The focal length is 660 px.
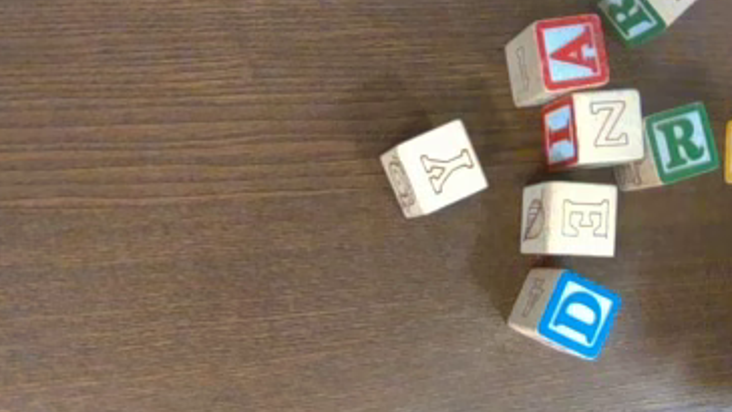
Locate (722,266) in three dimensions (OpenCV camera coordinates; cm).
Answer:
(17.4, 3.0, 32.8)

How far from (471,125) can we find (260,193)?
102 mm

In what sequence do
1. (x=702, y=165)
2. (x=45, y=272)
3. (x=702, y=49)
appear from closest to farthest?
1. (x=45, y=272)
2. (x=702, y=165)
3. (x=702, y=49)

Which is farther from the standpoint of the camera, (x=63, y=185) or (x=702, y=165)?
(x=702, y=165)

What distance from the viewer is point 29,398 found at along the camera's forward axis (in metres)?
0.261

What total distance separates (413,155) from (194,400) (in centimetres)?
14.1

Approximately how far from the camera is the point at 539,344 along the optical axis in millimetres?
307

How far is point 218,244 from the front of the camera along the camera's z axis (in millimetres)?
282

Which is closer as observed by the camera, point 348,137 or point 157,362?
point 157,362

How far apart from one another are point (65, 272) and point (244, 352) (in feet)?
0.275

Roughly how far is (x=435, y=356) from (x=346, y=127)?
0.111 m

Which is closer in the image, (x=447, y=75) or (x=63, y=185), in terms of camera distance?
(x=63, y=185)

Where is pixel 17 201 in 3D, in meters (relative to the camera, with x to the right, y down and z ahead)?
(-0.148, -0.002, 0.267)

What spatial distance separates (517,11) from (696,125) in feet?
0.309

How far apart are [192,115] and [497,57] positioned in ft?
0.467

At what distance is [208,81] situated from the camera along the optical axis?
0.943 feet

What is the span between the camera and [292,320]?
0.285m

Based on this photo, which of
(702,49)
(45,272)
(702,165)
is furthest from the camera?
(702,49)

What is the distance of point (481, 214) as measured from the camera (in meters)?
0.306

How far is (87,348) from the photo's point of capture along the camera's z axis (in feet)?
0.877

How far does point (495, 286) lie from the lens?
30.5 centimetres

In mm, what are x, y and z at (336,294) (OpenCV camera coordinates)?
(-13, 40, 290)

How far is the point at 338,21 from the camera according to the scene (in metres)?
0.301
